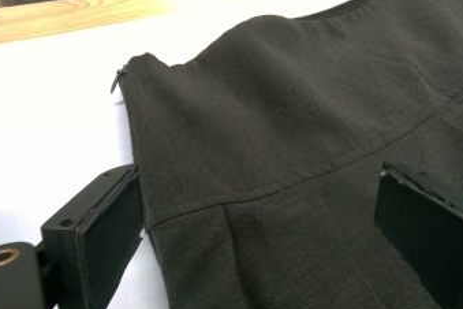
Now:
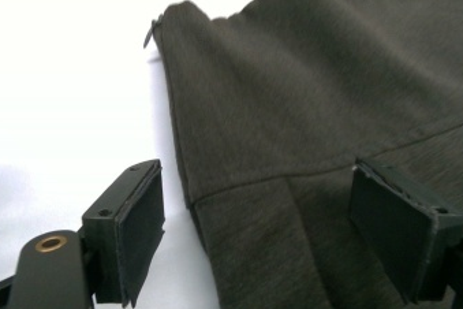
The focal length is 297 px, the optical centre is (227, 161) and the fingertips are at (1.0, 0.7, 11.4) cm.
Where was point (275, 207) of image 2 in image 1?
[212, 230]
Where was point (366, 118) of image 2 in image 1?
[292, 152]
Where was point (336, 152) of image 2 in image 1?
[266, 182]
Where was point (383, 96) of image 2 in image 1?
[306, 134]
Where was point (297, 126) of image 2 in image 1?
[235, 161]
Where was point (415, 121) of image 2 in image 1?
[330, 154]
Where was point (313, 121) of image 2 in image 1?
[249, 156]
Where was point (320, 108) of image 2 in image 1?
[255, 145]
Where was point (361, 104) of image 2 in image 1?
[289, 141]
